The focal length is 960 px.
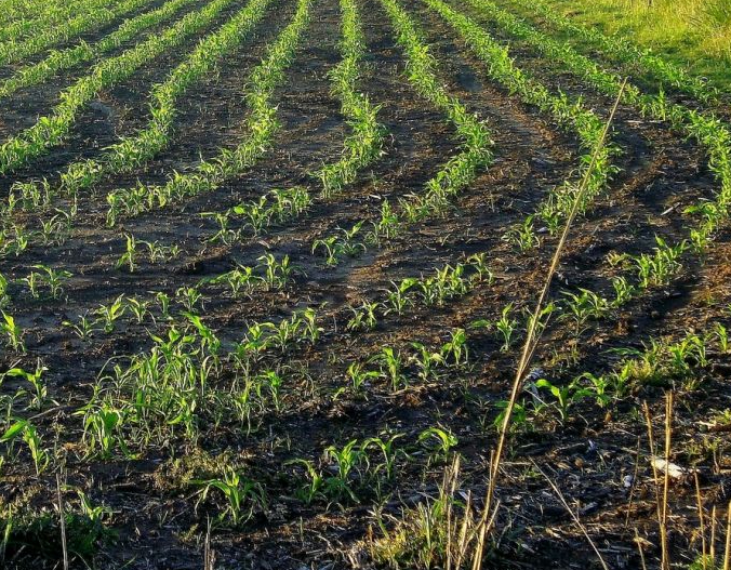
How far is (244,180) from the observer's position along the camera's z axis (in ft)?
26.9

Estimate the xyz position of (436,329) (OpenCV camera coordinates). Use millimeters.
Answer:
(395, 247, 5416)

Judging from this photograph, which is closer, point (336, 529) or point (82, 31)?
point (336, 529)

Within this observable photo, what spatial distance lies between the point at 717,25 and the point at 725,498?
11.6 meters

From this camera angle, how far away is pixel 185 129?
32.6 feet

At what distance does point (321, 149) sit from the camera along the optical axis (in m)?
9.25

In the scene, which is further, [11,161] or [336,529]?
[11,161]

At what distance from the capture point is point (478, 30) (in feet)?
49.0

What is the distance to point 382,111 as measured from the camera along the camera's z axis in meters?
10.8

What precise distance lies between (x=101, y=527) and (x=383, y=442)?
121cm

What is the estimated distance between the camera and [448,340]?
528cm

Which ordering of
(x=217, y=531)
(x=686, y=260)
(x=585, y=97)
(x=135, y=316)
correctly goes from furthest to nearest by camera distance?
(x=585, y=97) → (x=686, y=260) → (x=135, y=316) → (x=217, y=531)

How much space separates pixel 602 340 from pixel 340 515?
218 cm

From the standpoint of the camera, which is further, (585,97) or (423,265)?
(585,97)

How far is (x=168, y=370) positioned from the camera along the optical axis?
14.5ft

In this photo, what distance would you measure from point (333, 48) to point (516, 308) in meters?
9.75

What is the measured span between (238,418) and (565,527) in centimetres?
155

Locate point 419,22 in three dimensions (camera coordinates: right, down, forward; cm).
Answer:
(94, -460, 1684)

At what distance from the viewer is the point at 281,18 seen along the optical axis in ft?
57.6

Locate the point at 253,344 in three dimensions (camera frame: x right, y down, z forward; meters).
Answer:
(-0.55, 0.29, 4.73)

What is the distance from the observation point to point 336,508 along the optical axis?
378cm

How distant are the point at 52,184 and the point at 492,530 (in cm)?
564

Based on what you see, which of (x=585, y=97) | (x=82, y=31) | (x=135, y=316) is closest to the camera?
(x=135, y=316)
